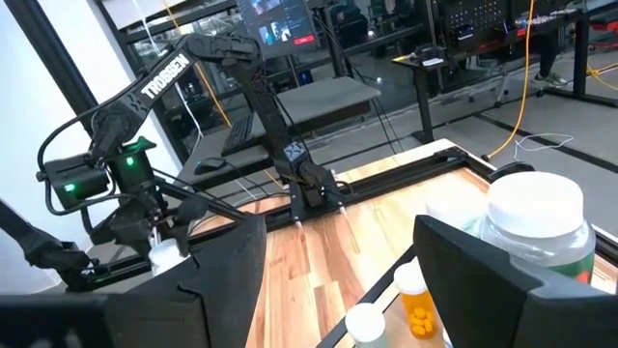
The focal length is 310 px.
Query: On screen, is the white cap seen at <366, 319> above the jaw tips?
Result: Nope
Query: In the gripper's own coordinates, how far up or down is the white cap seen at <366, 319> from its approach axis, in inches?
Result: down 4.7
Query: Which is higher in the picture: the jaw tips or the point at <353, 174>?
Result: The point at <353, 174>
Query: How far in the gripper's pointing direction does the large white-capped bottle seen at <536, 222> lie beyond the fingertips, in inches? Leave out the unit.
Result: 2.6
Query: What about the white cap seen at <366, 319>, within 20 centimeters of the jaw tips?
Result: Yep
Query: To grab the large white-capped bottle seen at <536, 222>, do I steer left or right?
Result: right
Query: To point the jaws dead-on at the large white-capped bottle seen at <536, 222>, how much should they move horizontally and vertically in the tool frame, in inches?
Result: right 4.8; down 1.4
